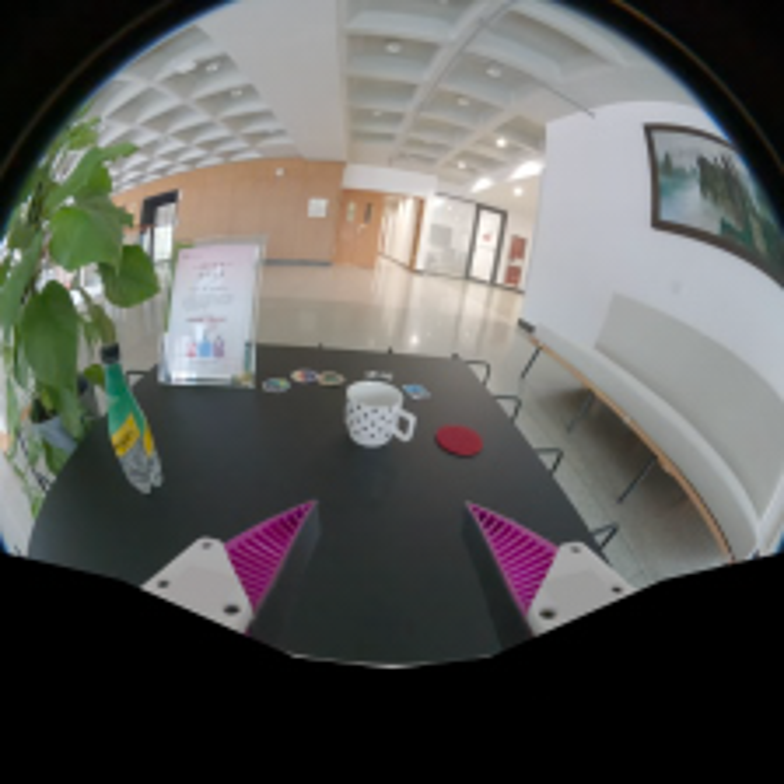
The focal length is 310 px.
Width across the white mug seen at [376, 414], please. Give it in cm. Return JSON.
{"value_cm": 10.5}
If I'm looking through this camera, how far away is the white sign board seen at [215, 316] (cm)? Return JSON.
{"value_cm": 56.8}
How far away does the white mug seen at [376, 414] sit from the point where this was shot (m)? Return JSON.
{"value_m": 0.463}
